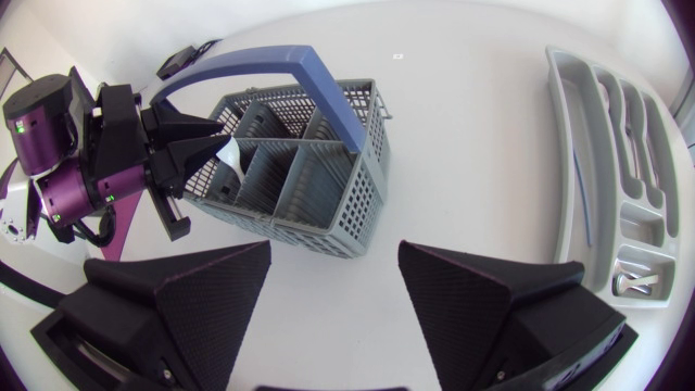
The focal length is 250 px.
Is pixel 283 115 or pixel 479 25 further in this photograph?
pixel 479 25

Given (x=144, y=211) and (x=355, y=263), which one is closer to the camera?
(x=355, y=263)

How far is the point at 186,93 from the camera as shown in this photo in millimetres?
666

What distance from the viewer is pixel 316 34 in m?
0.53

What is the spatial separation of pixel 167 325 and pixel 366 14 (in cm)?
65.5

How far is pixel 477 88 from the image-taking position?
12.29 inches

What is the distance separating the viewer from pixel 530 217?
8.50 inches

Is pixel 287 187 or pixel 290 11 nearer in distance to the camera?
pixel 287 187

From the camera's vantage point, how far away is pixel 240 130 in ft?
0.91

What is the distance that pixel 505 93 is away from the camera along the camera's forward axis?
11.47 inches

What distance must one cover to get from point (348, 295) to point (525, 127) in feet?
1.04

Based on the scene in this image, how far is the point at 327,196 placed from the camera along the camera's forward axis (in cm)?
26.1

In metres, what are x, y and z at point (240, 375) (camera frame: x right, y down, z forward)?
(-0.133, 0.263, 0.242)

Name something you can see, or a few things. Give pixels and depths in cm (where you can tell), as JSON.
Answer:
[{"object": "grey organizer", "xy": [565, 98]}, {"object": "basket", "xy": [326, 206], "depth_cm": 26.2}]

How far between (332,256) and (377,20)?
51.3 centimetres

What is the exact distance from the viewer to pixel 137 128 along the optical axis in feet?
0.52

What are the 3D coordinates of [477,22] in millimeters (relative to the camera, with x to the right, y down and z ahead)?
(297, -342, 380)

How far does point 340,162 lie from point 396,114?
16.2cm
